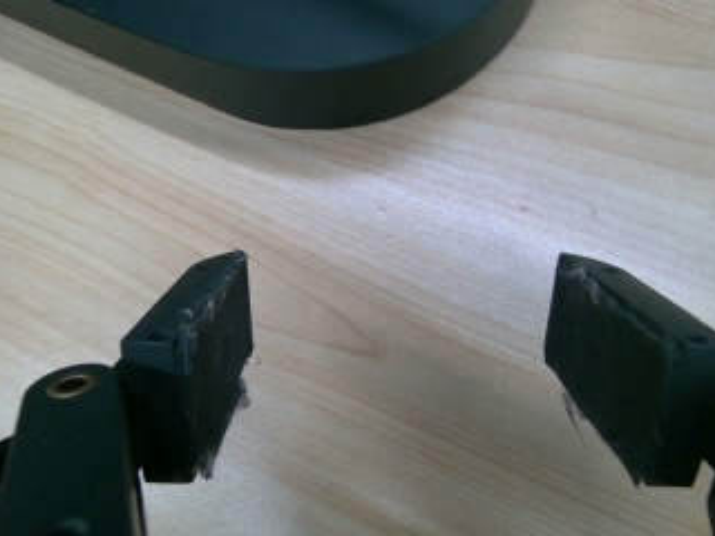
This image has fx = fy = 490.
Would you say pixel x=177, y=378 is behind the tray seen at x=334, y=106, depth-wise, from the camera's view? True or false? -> false
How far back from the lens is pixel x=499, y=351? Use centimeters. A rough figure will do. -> 13 centimeters from the camera.
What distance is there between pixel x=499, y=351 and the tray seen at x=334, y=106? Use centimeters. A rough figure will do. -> The distance is about 8 centimeters.
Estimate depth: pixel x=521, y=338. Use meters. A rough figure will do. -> 0.13 meters from the camera.
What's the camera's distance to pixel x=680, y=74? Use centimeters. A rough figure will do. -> That's 15 centimeters.
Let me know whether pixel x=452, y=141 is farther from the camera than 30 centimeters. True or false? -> false
